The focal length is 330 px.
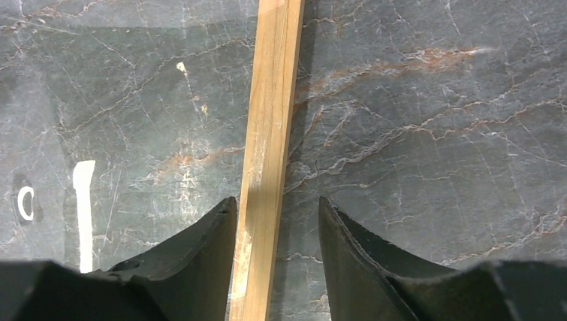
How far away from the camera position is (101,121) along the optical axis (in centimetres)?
17.8

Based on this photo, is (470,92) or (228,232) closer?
(228,232)

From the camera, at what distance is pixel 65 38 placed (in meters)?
0.176

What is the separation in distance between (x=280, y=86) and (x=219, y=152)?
0.047 metres

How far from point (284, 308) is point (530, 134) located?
0.147 metres

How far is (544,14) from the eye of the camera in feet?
0.468

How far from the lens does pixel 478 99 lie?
5.90 inches

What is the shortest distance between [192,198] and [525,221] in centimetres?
16.5

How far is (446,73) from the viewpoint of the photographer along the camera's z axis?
0.494ft

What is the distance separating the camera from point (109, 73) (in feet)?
0.572

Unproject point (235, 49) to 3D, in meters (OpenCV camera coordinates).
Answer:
(-0.024, -0.056, 0.163)

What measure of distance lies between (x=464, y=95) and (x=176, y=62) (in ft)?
0.465

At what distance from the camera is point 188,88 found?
0.169 m

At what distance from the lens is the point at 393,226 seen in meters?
0.161

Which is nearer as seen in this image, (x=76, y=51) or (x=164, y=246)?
(x=164, y=246)

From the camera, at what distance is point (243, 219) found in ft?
0.545

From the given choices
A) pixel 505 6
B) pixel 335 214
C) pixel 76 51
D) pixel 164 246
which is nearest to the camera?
pixel 164 246

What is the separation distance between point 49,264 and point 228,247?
0.089m

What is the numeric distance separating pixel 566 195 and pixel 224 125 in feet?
0.541

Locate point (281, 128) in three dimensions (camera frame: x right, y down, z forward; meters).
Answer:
(-0.001, -0.015, 0.155)

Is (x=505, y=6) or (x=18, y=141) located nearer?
(x=505, y=6)

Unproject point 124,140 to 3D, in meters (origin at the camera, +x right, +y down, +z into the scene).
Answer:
(-0.088, -0.011, 0.177)

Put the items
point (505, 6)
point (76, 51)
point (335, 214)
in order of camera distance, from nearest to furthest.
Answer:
point (335, 214), point (505, 6), point (76, 51)
